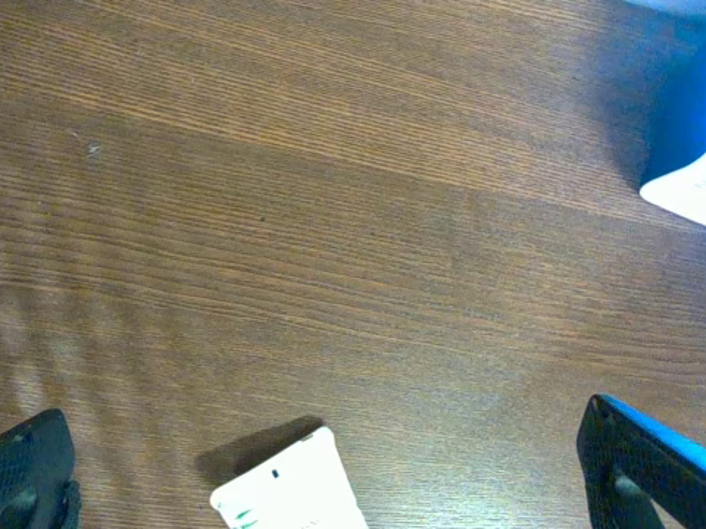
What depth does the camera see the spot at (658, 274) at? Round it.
0.34 m, roughly.
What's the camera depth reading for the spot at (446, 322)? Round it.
Maybe 0.31 m.
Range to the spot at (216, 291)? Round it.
Depth: 0.28 m.
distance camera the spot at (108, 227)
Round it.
Its depth is about 0.26 m.
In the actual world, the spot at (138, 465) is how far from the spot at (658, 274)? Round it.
roughly 0.36 m
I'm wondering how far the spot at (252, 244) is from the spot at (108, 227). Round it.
Estimated: 0.08 m.
